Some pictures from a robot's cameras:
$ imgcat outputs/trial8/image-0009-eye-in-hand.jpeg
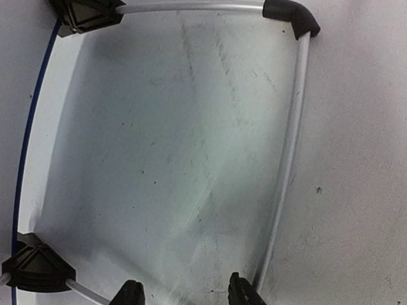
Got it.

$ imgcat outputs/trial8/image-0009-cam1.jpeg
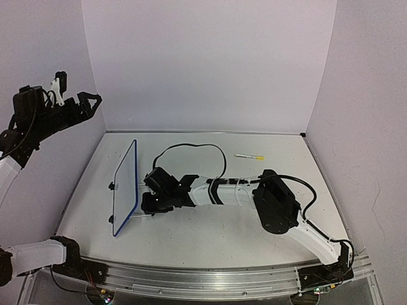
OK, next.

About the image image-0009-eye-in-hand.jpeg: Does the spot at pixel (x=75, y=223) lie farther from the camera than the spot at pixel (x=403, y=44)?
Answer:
Yes
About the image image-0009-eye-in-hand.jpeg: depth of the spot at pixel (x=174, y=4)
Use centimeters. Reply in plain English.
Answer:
The camera's distance to the spot at pixel (x=174, y=4) comes out to 13.0 cm.
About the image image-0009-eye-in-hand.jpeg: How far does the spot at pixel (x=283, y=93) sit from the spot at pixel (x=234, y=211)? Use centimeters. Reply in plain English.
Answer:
Measured in 3D, the distance from the spot at pixel (x=234, y=211) to the spot at pixel (x=283, y=93) is 5.2 cm.
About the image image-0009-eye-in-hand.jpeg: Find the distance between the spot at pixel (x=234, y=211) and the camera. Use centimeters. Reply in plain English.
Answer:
The depth of the spot at pixel (x=234, y=211) is 10.6 cm.
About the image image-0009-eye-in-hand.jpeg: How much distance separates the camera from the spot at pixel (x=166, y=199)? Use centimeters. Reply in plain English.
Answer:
Seen from the camera, the spot at pixel (x=166, y=199) lies at a depth of 11.9 cm.
